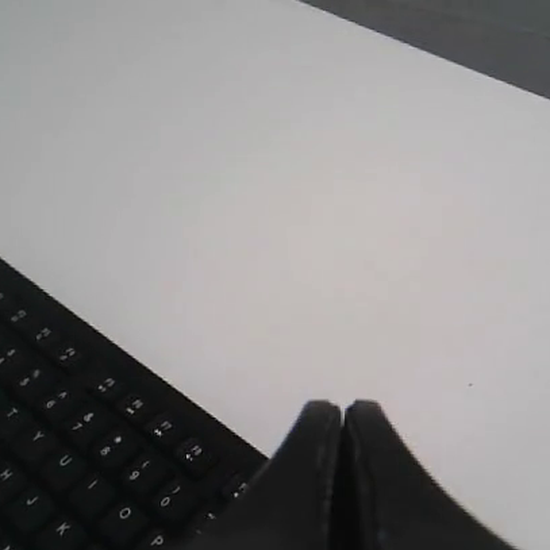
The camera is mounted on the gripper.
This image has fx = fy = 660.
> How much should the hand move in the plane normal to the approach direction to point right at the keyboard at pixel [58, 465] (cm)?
Left 11.8cm, then down 9.5cm.
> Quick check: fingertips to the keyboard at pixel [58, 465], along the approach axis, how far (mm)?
~147mm.
